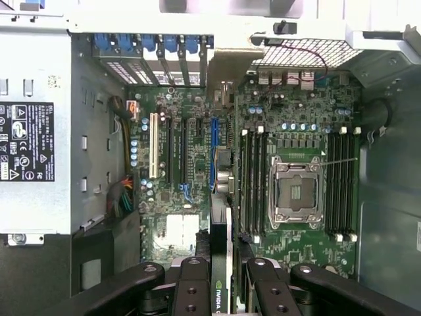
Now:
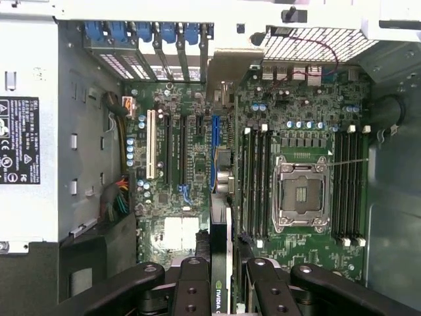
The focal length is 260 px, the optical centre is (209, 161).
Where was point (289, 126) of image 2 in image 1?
[284, 127]
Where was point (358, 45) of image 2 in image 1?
[346, 53]
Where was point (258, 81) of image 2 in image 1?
[255, 85]
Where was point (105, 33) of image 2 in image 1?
[112, 43]
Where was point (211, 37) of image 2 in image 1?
[210, 46]
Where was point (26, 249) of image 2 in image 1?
[42, 241]
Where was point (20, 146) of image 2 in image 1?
[36, 147]
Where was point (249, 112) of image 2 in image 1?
[246, 114]
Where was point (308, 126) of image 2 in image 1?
[302, 128]
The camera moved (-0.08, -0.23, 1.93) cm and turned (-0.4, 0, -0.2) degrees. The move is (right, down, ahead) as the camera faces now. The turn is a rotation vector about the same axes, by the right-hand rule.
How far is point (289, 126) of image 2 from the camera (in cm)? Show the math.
Same point in image 1: (284, 127)
Lens distortion: small
Corrected for the turn = (284, 127) rotated by (0.4, 0, 0.2) degrees = (284, 125)
Parallax in x = 284 - 289 = -5 px, too small to triangulate
Estimated depth ≈ 33.5 cm
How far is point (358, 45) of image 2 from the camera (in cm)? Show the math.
Same point in image 1: (346, 53)
Lens distortion: small
Corrected for the turn = (346, 53) rotated by (0.4, 0, 0.2) degrees = (347, 51)
Parallax in x = 347 - 358 = -11 px
Pixels from centre = 347 - 209 = 138 px
Depth = (focal length · move right - pixels from centre · move ahead) / parallax = (260 · (-0.08) - 138 · 1.93) / (-11) = (-20.8 - 266.34) / (-11) = -287.14 / (-11) = 26.1 cm
